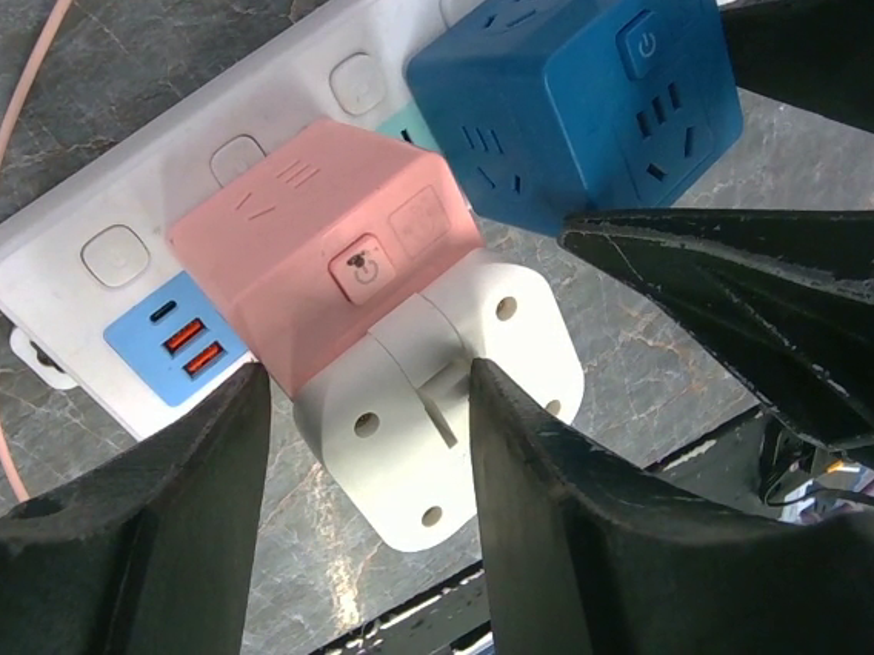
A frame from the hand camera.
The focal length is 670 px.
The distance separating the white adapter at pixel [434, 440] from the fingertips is 2 centimetres.
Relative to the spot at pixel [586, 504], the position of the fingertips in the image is higher.
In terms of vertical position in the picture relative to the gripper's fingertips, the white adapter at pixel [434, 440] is further down.
